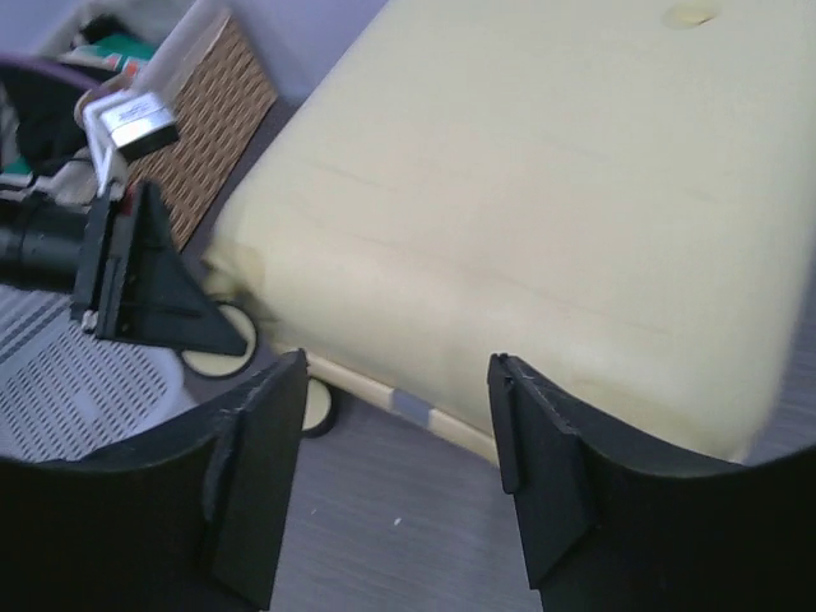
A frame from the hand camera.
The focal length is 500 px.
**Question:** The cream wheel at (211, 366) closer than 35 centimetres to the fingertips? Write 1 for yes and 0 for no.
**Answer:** 1

